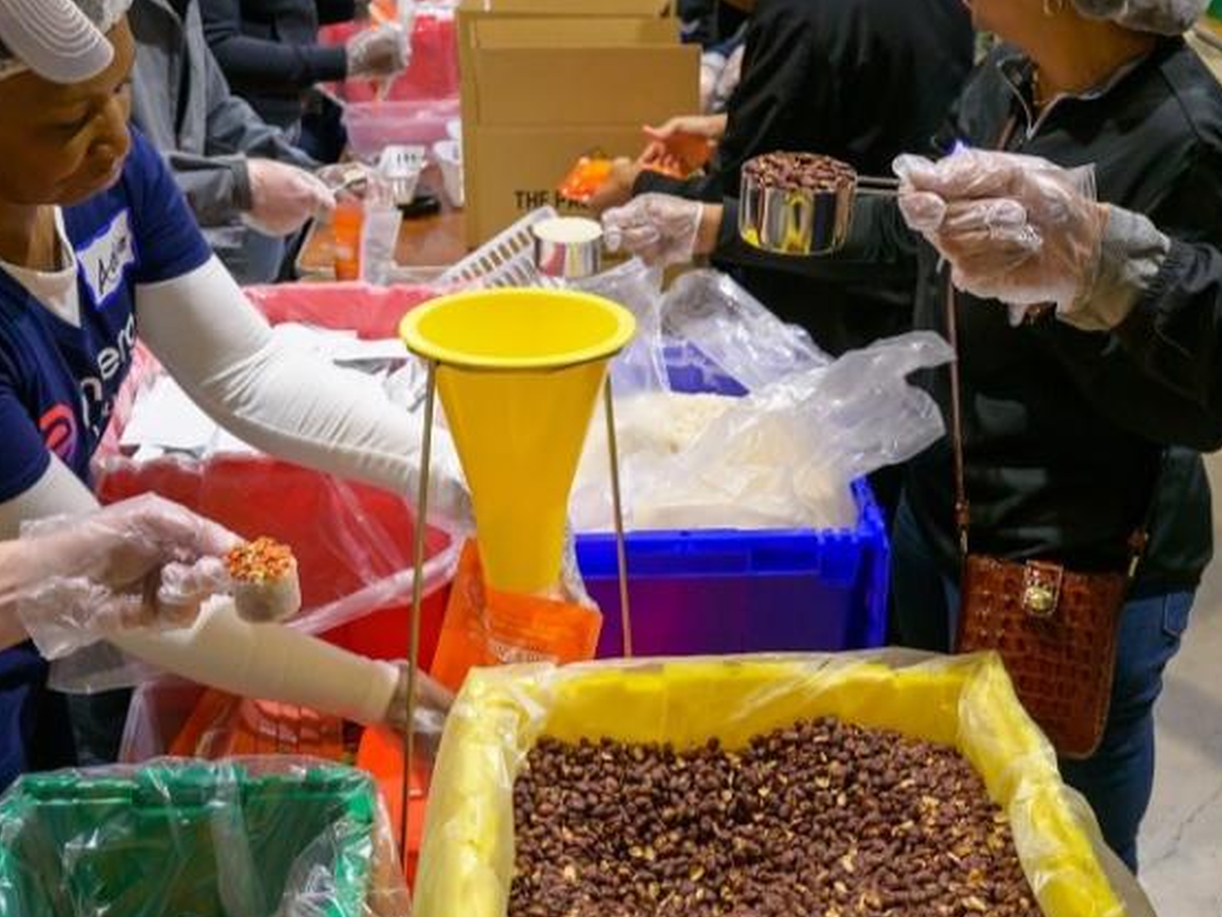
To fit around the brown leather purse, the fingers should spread 0.17 m.
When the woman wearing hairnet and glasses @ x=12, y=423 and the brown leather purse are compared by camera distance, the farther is the brown leather purse.
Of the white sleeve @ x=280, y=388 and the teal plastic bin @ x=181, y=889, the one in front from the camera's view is the teal plastic bin.
